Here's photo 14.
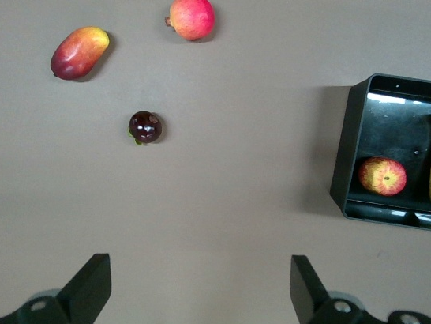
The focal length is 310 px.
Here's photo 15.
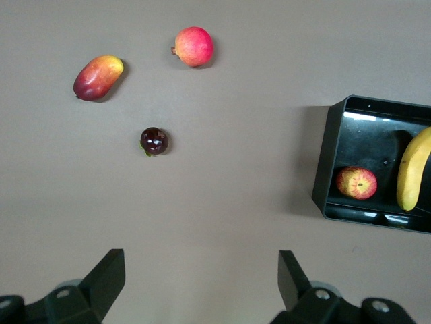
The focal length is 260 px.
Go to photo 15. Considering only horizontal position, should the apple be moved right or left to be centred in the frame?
left

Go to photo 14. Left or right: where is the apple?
right

